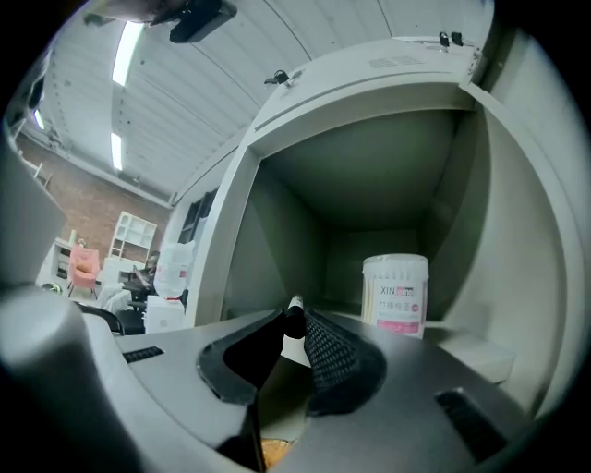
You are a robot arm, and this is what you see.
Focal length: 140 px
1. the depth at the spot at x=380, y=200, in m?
~0.265 m.
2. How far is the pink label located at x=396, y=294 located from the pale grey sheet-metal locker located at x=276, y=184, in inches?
~9.7 in.
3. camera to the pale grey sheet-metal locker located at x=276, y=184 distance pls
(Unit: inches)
~9.9 in.
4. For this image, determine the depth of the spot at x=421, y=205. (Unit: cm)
~24.7 cm.
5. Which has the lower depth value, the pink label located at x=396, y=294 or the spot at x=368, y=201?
The pink label located at x=396, y=294.
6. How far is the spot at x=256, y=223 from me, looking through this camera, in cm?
~20.9 cm.
